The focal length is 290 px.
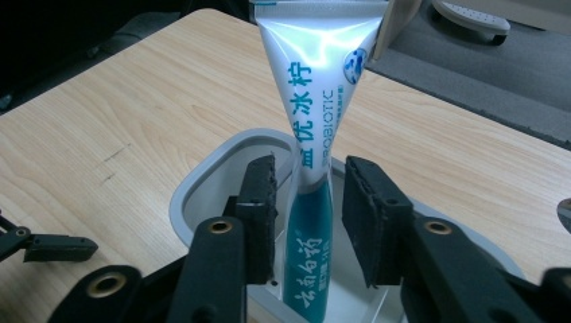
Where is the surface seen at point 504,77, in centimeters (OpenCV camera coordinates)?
(102.6, -39.3, 135.8)

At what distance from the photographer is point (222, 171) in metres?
0.164

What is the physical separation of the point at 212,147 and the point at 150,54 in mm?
196

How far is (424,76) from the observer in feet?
4.449

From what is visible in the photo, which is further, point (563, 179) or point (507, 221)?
point (563, 179)

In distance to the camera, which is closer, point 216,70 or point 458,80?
point 216,70

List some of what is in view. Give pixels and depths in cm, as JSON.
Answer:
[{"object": "silver-and-teal toothpaste tube", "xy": [313, 135], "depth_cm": 8.6}, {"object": "white rounded plastic cup", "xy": [202, 185], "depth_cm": 15.3}]

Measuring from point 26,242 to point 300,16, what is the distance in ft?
0.767

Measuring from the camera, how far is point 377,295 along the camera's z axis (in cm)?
21.2

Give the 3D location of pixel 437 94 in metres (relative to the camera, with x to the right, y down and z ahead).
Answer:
(0.669, -0.292, 1.282)

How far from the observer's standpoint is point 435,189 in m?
0.275

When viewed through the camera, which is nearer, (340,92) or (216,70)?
(340,92)

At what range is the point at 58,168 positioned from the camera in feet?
0.922

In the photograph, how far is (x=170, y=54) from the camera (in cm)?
39.7

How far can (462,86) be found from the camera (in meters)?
1.315

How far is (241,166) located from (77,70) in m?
1.499

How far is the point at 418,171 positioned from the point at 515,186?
0.092 metres

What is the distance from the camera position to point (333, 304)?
21.1 cm
